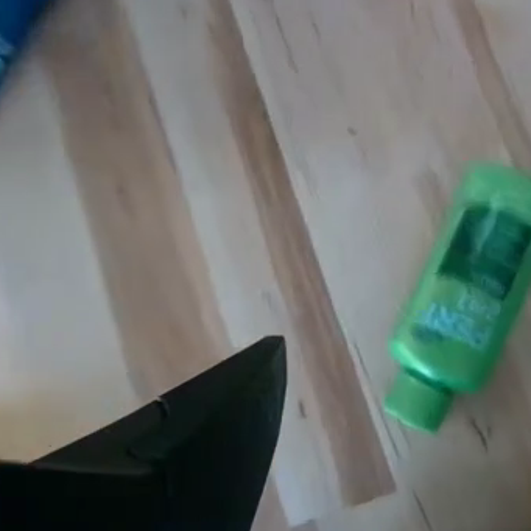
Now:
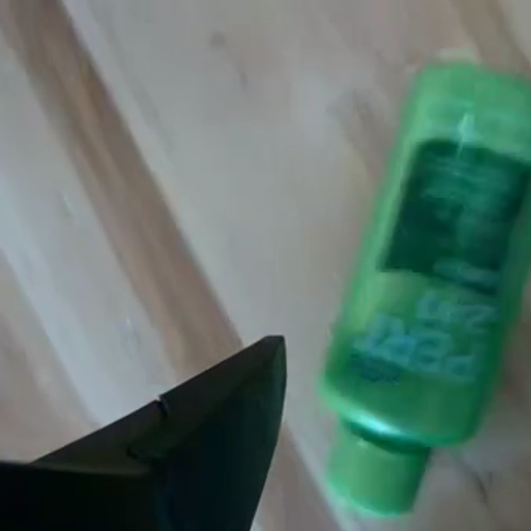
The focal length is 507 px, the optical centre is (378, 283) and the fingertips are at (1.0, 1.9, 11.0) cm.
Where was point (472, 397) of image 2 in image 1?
[483, 360]
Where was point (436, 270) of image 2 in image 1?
[470, 276]
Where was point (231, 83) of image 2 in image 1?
[355, 156]
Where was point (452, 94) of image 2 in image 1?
[489, 179]
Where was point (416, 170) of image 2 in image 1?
[463, 221]
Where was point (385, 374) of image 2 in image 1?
[432, 338]
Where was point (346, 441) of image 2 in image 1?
[403, 372]
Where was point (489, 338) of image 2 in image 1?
[497, 324]
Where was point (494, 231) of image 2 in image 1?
[507, 262]
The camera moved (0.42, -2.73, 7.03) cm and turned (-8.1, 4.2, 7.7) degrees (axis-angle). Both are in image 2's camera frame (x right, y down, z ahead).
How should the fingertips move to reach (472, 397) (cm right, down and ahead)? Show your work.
Match in image 1: (483, 360)
Lens distortion: small
Corrected for the turn = (483, 360) rotated by (8.1, -4.2, -7.7) degrees = (448, 275)
Disparity in y = 275 - 397 = -122 px
Pixels from centre = 275 - 283 = -8 px
Depth = (focal length * move down - pixels from centre * move ahead) / disparity = (507 * (-2.73) - (-8) * 7.03) / (-122) = (-1384.11 - (-56.24)) / (-122) = -1327.87 / (-122) = 10.9 cm
Right of the camera = (x - centre x) * depth / focal length = (472 - 378) * 10.9 / 507 = 2.0 cm
Down from the camera = (y - centre y) * depth / focal length = (397 - 283) * 10.9 / 507 = 2.5 cm
From the fingertips = (right, down, depth) - fingertips = (2.0, 2.5, 10.9) - (1.0, 1.9, 11.0) = (1.0, 0.6, -0.1) cm
Between the fingers? yes
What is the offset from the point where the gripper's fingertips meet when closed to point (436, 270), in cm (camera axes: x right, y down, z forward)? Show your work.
Match in image 1: (470, 276)
Lens distortion: small
Corrected for the turn = (470, 276) rotated by (8.1, -4.2, -7.7) degrees = (426, 194)
Disparity in y = 194 - 270 = -76 px
Pixels from centre = 194 - 283 = -89 px
Depth = (focal length * move down - pixels from centre * move ahead) / disparity = (507 * (-2.73) - (-89) * 7.03) / (-76) = (-1384.11 - (-625.67)) / (-76) = -758.44 / (-76) = 10.0 cm
Right of the camera = (x - centre x) * depth / focal length = (436 - 378) * 10.0 / 507 = 1.1 cm
Down from the camera = (y - centre y) * depth / focal length = (270 - 283) * 10.0 / 507 = -0.3 cm
From the fingertips = (right, down, depth) - fingertips = (1.1, -0.3, 10.0) - (1.0, 1.9, 11.0) = (0.1, -2.2, -1.0) cm
Between the fingers? no
